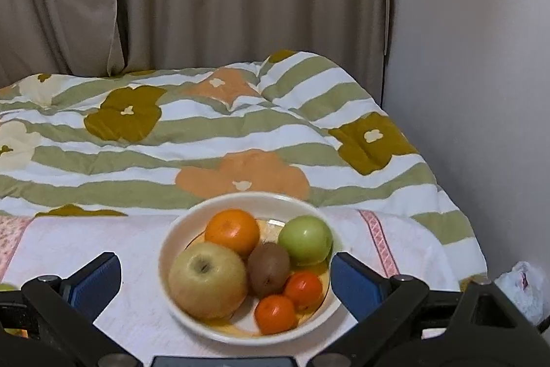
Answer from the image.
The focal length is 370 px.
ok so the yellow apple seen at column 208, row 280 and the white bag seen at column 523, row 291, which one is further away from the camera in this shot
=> white bag
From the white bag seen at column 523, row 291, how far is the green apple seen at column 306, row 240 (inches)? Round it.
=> 25
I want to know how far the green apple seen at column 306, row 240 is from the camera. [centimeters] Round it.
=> 35
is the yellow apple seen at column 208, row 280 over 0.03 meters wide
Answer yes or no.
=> Yes
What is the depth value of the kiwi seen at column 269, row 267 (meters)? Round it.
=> 0.32
